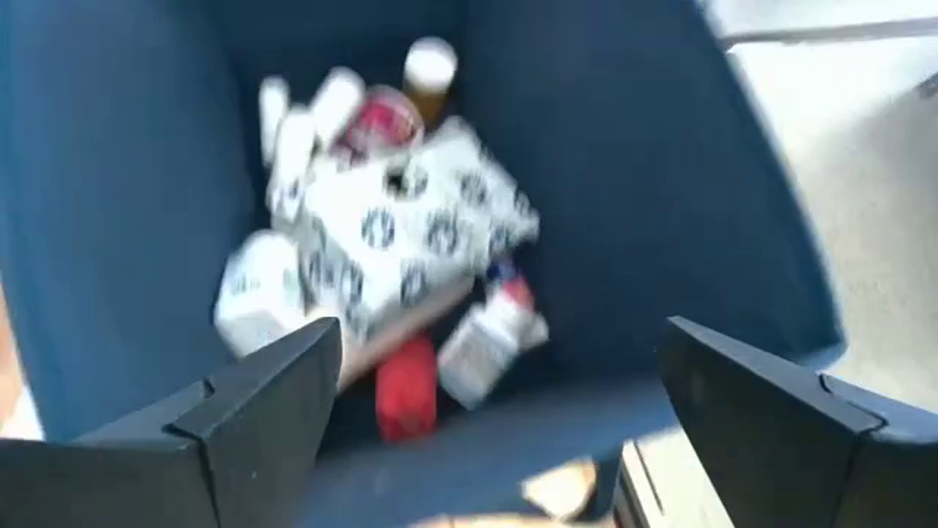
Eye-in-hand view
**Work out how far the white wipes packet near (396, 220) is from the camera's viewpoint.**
About 34.8 centimetres.

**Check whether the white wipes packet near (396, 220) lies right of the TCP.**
nope

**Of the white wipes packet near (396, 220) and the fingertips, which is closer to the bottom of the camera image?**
The fingertips.

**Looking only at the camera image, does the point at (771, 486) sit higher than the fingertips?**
Nope.

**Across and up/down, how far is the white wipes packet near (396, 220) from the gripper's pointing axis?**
Left by 6.3 centimetres / down by 3.7 centimetres.

